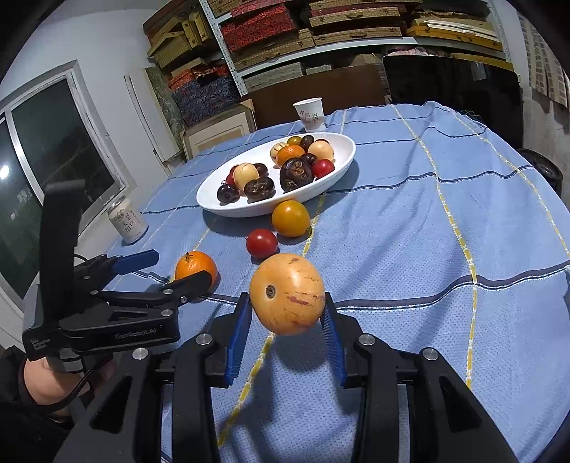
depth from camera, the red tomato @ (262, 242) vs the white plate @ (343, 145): closer
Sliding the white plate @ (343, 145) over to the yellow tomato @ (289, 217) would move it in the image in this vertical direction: down.
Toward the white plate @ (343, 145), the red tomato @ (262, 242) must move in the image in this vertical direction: up.
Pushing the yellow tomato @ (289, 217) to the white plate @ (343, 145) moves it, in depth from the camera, farther
